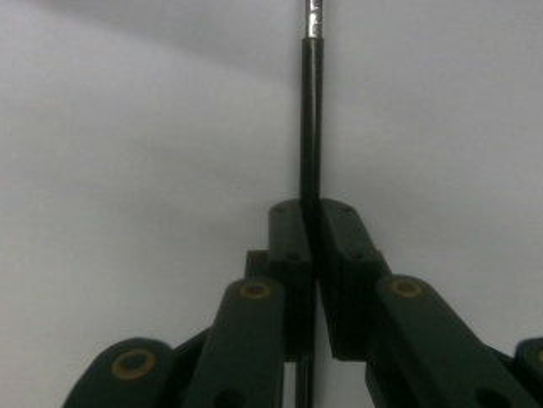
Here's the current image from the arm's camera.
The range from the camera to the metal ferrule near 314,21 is 101 millimeters.
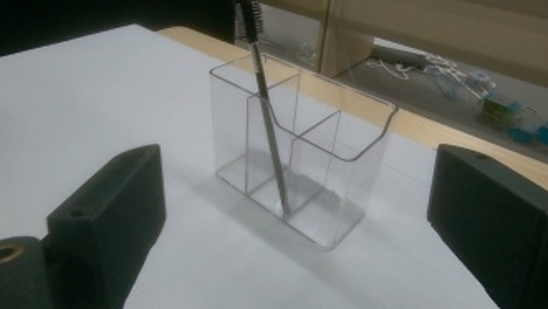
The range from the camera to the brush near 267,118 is 244 millimeters.
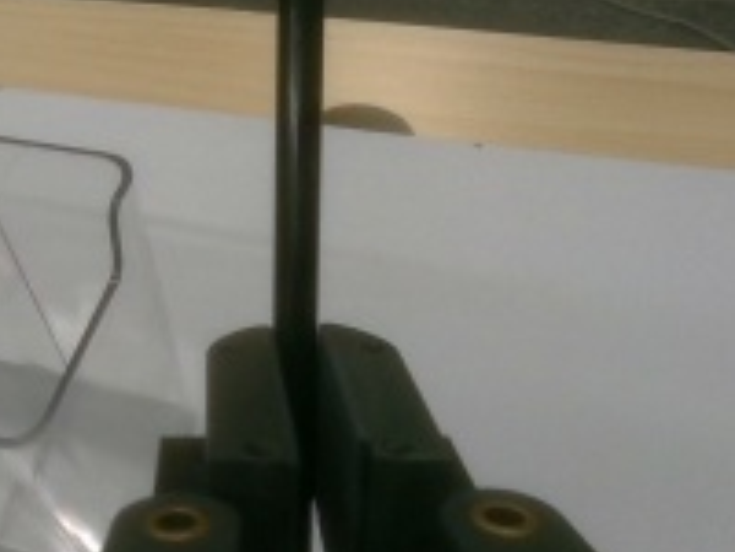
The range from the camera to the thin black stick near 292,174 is 96 millimeters.
